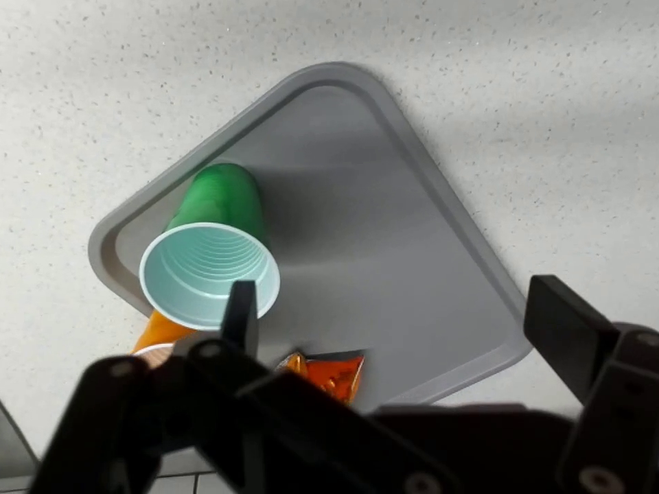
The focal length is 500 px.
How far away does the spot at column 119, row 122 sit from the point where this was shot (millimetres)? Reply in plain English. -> From the lens, the spot at column 119, row 122 is about 380 millimetres away.
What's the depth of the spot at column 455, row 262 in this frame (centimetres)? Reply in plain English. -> The spot at column 455, row 262 appears at a camera distance of 49.6 centimetres.
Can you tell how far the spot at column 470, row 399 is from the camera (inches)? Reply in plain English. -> From the viewpoint of this photo, the spot at column 470, row 399 is 24.7 inches away.
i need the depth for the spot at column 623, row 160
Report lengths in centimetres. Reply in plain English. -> The camera sees the spot at column 623, row 160 at a depth of 45.0 centimetres.
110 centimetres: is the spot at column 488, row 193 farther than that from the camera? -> nope
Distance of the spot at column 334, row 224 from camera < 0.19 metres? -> nope
